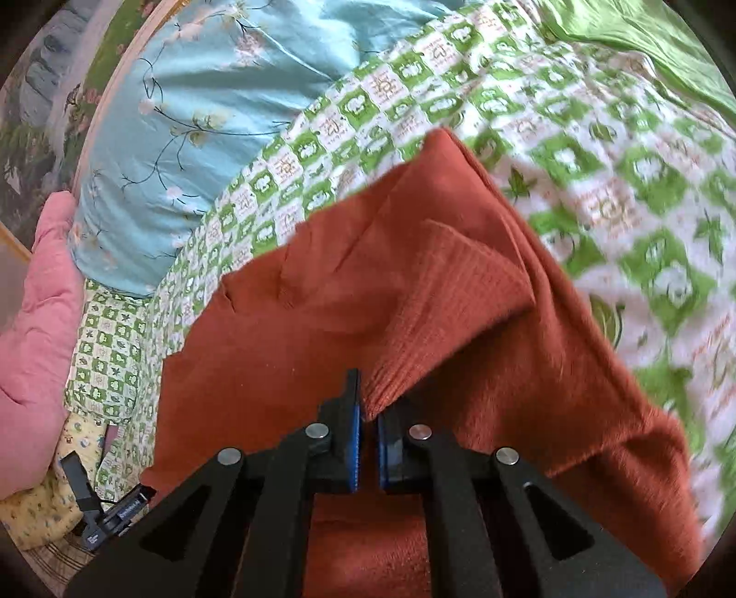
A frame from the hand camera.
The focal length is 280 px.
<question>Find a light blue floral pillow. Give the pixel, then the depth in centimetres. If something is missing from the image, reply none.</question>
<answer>(202, 105), 28.4 centimeters</answer>
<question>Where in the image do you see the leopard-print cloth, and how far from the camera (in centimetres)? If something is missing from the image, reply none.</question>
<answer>none</answer>
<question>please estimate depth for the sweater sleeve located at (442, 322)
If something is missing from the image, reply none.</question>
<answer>11.0 centimeters</answer>
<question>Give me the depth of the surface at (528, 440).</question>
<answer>8.7 centimeters</answer>
